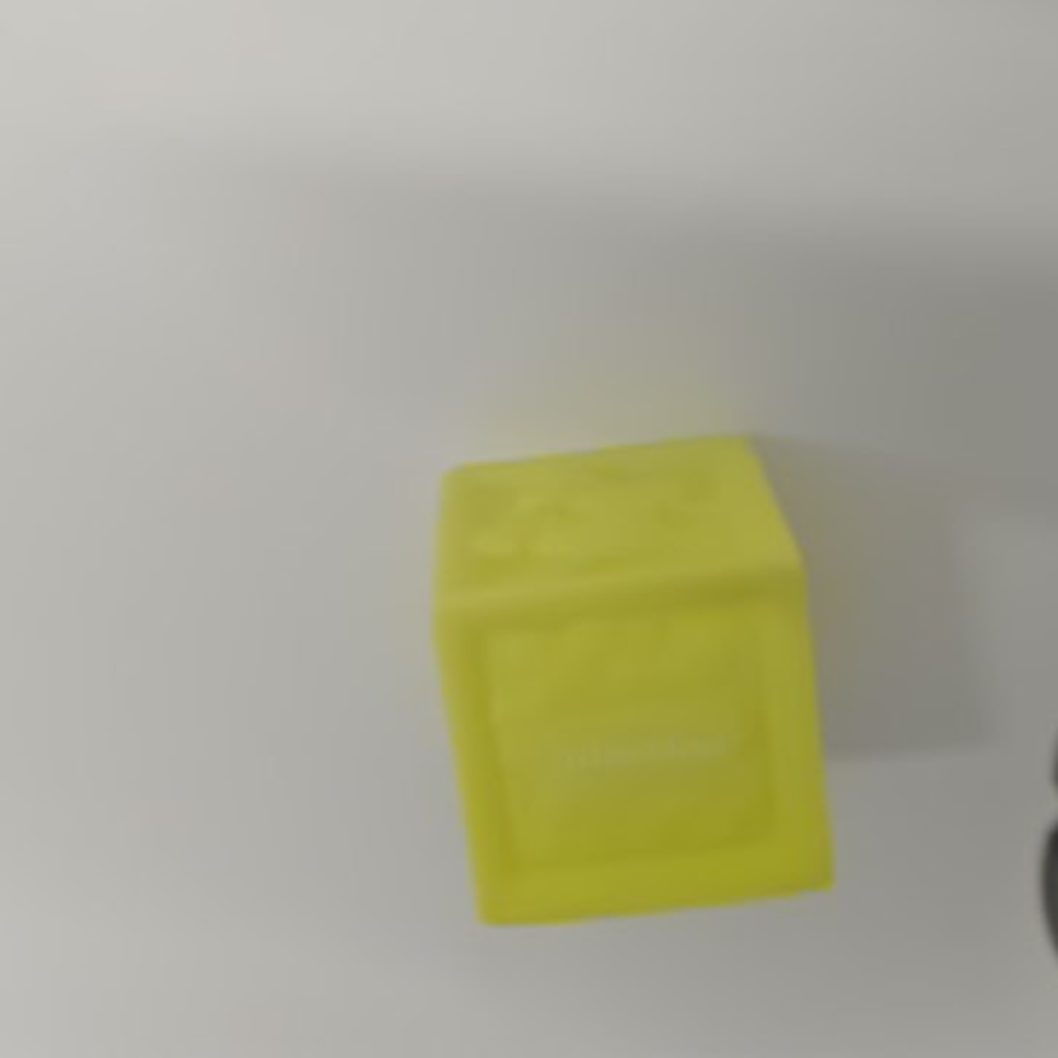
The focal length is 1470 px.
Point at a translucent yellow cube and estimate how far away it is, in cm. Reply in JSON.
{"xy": [623, 585], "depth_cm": 21.0}
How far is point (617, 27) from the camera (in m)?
0.237
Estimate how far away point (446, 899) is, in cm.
28.3
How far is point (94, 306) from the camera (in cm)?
25.1
